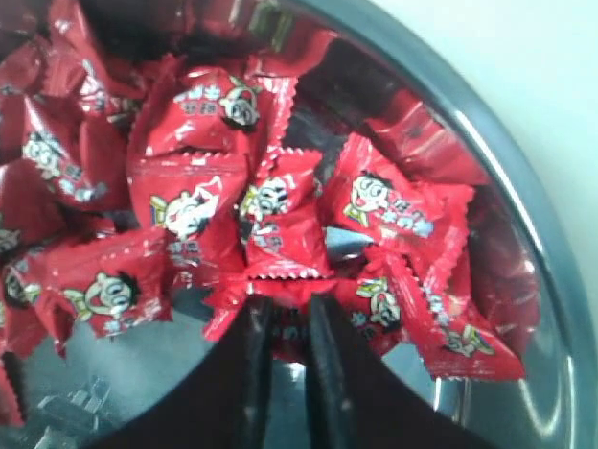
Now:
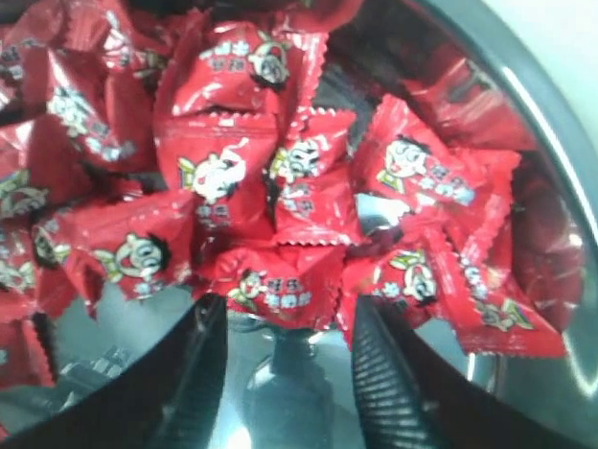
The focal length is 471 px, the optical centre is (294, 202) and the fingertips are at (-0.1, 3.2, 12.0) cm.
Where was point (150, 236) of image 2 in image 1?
[121, 274]
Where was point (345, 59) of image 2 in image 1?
[314, 101]
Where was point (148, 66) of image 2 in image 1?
[122, 110]
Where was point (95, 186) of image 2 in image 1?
[67, 226]
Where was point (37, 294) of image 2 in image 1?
[7, 333]
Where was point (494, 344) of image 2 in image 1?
[459, 370]
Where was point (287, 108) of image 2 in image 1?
[257, 148]
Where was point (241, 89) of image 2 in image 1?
[212, 131]
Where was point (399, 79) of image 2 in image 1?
[364, 118]
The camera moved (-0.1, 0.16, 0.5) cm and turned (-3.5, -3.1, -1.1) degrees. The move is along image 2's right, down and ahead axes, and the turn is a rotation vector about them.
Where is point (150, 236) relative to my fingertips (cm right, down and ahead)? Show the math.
Match in image 1: (121, 274)
Lens distortion: small
With the camera's turn undone = (121, 274) rotated by (3.5, 3.1, 1.1) degrees = (149, 241)
Parallax in y = 241 - 236 = 5 px, too small to triangulate
Estimated depth ≈ 11.3 cm
Right of the camera = (x - centre x) * depth / focal length = (150 - 294) * 11.3 / 471 = -3.5 cm
Down from the camera = (y - centre y) * depth / focal length = (236 - 202) * 11.3 / 471 = 0.8 cm
Offset = (right, down, depth) - fingertips = (-3.5, 0.8, 11.3) - (-0.1, 3.2, 12.0) = (-3.4, -2.4, -0.7) cm
Would the fingertips close on that exact spot? no
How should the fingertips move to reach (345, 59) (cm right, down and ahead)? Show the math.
Match in image 1: (314, 101)
Lens distortion: small
With the camera's turn undone = (314, 101) rotated by (3.5, 3.1, 1.1) degrees = (342, 71)
Parallax in y = 71 - 59 = 12 px
Pixels from centre = 71 - 202 = -131 px
Depth = (focal length * move down - pixels from centre * move ahead) / parallax = (471 * 0.16 - (-131) * 0.5) / 12 = (75.36 - (-65.5)) / 12 = 140.86 / 12 = 11.7 cm
Right of the camera = (x - centre x) * depth / focal length = (345 - 294) * 11.7 / 471 = 1.3 cm
Down from the camera = (y - centre y) * depth / focal length = (59 - 202) * 11.7 / 471 = -3.6 cm
Offset = (right, down, depth) - fingertips = (1.3, -3.6, 11.7) - (-0.1, 3.2, 12.0) = (1.4, -6.8, -0.3) cm
Would the fingertips close on that exact spot? no
